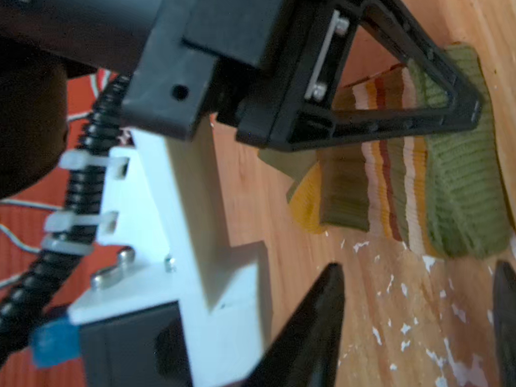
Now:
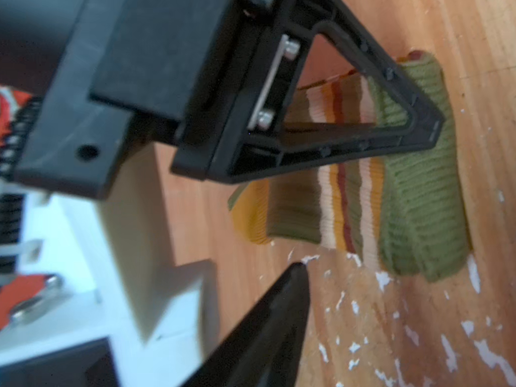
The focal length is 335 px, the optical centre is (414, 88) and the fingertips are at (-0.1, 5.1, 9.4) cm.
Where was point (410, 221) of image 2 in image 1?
[454, 200]
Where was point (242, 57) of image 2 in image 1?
[300, 30]
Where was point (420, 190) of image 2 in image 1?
[463, 171]
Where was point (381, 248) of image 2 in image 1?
[429, 230]
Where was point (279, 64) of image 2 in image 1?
[331, 40]
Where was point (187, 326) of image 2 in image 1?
[248, 296]
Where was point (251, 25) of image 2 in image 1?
[307, 1]
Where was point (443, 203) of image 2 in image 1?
[485, 183]
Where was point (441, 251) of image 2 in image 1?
[488, 229]
